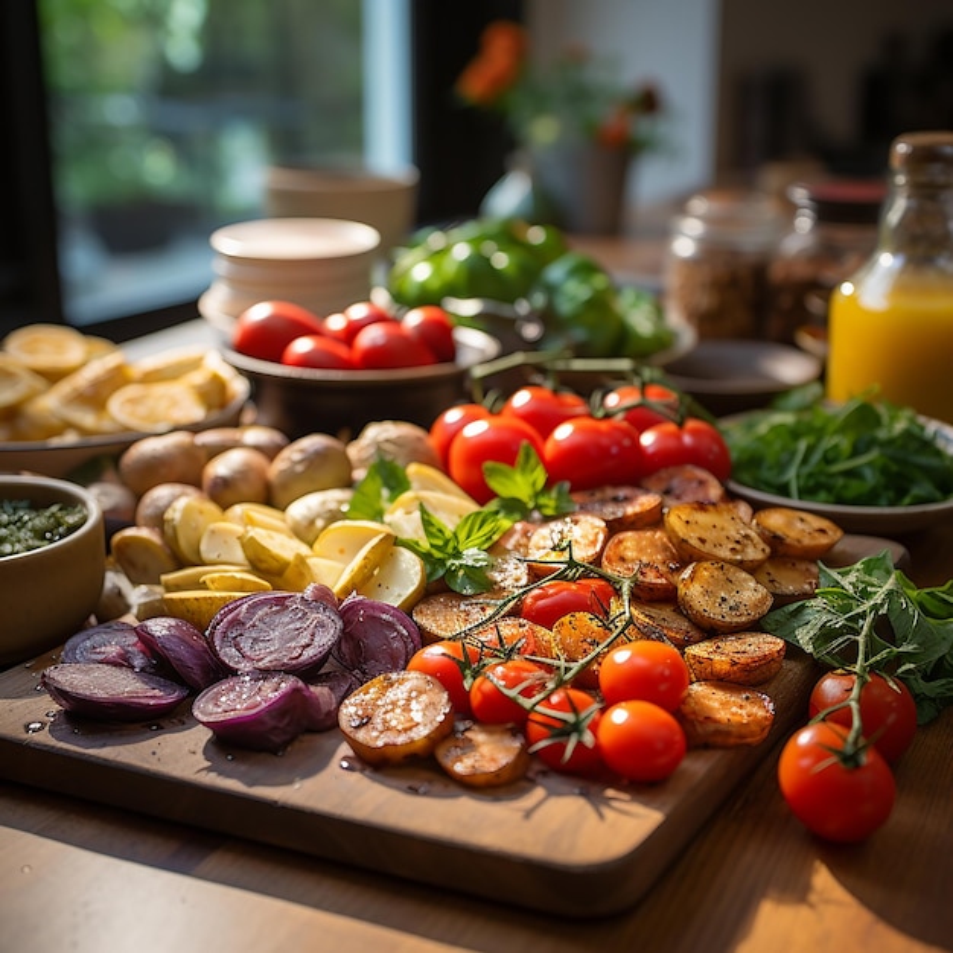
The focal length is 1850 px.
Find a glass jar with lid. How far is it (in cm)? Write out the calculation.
Location: (819, 250)
Edge pixels: (775, 340), (856, 180)
Size in pixels = √((856 - 775)² + (340 - 180)²) = 179 px
Real size ≈ 13.8 cm
Depth = focal length · real size / size in pixels = 1850 · 13.8 / 179 = 142.6 cm
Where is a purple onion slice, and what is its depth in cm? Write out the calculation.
Location: (111, 691)
Edge pixels: (40, 682), (181, 701)
Size in pixels = √((181 - 40)² + (701 - 682)²) = 142 px
Real size ≈ 6.8 cm
Depth = focal length · real size / size in pixels = 1850 · 6.8 / 142 = 88.6 cm
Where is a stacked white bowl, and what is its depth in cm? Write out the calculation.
Location: (290, 265)
Edge pixels: (201, 296), (376, 251)
Size in pixels = √((376 - 201)² + (296 - 251)²) = 181 px
Real size ≈ 12.6 cm
Depth = focal length · real size / size in pixels = 1850 · 12.6 / 181 = 128.8 cm
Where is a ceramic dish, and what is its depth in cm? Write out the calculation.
Location: (740, 372)
Edge pixels: (669, 376), (821, 367)
Size in pixels = √((821 - 669)² + (376 - 367)²) = 152 px
Real size ≈ 11.4 cm
Depth = focal length · real size / size in pixels = 1850 · 11.4 / 152 = 138.8 cm
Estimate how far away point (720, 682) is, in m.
0.901
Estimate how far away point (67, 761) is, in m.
0.864
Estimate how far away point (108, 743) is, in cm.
87.1
